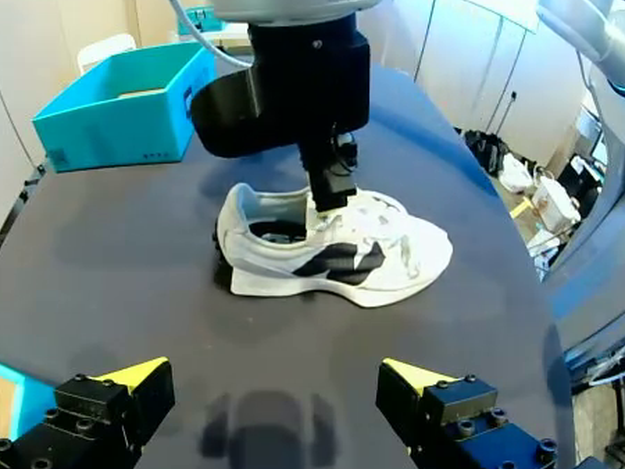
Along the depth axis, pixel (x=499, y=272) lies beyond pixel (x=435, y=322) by 68 millimeters.
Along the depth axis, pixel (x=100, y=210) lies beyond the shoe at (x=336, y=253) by 90 millimeters.
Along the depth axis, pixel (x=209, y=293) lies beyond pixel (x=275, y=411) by 72 millimeters.
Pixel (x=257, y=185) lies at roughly 452 millimeters from the camera.
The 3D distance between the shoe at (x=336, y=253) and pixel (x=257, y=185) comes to 216 millimeters.
